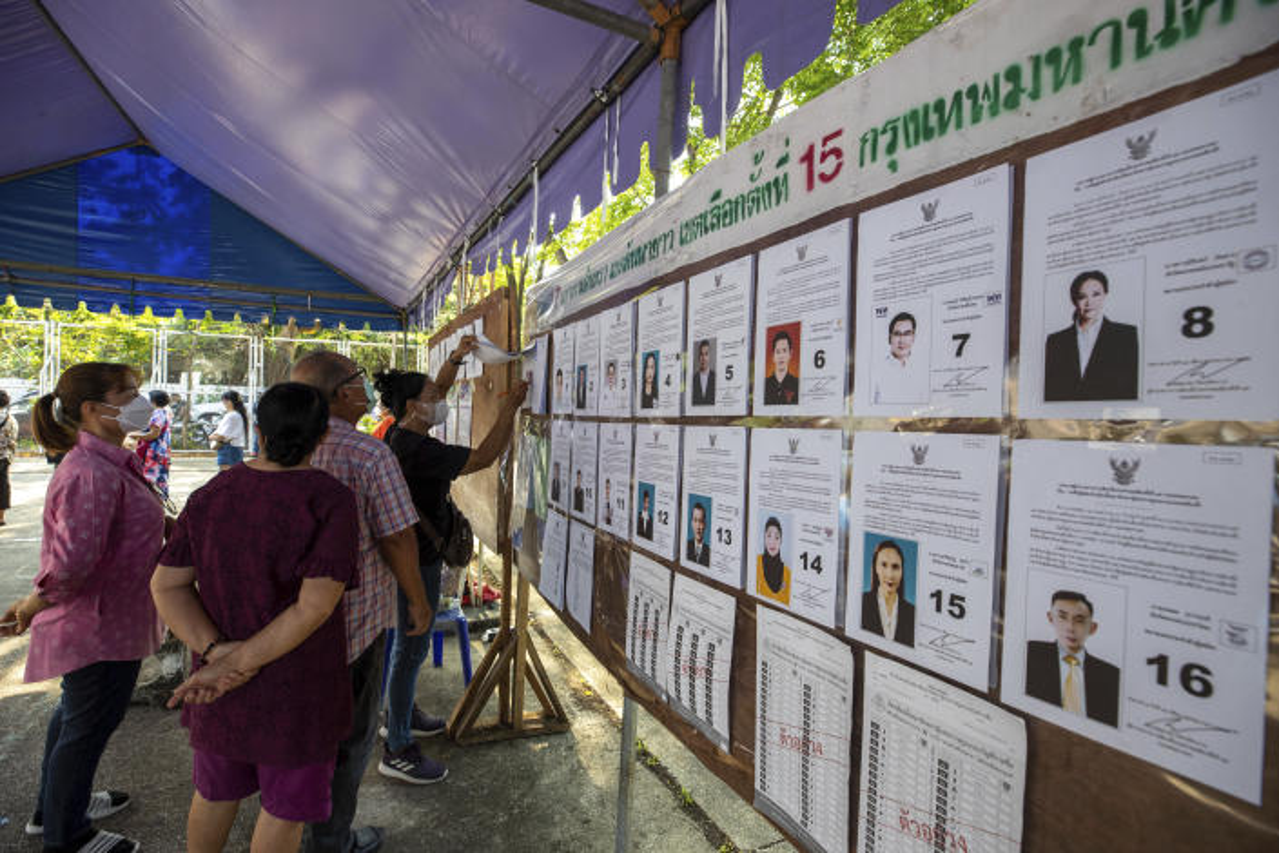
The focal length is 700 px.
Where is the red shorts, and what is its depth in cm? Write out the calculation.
Pixel: (271, 783)
Edge pixels: (191, 772), (331, 797)
Size in the image = sqrt((331 - 191)**2 + (797 - 772)**2) = 142 px
True size ~ 36.2 cm
Distance = focal length * true size / size in the image = 700 * 36.2 / 142 = 178.5 cm
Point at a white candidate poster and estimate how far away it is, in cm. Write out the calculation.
Pixel: (1145, 601)
Edge pixels: (1102, 445), (1196, 779)
Size in the image = sqrt((1196 - 1102)**2 + (779 - 445)**2) = 347 px
True size ~ 43.9 cm
Distance = focal length * true size / size in the image = 700 * 43.9 / 347 = 88.6 cm
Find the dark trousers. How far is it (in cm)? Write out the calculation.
Pixel: (80, 746)
Edge pixels: (48, 850), (107, 661)
Size in the image = sqrt((107 - 48)**2 + (850 - 661)**2) = 198 px
True size ~ 63.4 cm
Distance = focal length * true size / size in the image = 700 * 63.4 / 198 = 224.1 cm
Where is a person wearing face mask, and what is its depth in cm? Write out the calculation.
Pixel: (434, 509)
Edge pixels: (401, 781), (463, 338)
Size in the image = sqrt((463 - 401)**2 + (781 - 338)**2) = 447 px
True size ~ 175.7 cm
Distance = focal length * true size / size in the image = 700 * 175.7 / 447 = 275.1 cm
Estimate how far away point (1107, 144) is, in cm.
92.6
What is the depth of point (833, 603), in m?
1.270
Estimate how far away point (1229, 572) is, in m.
0.819
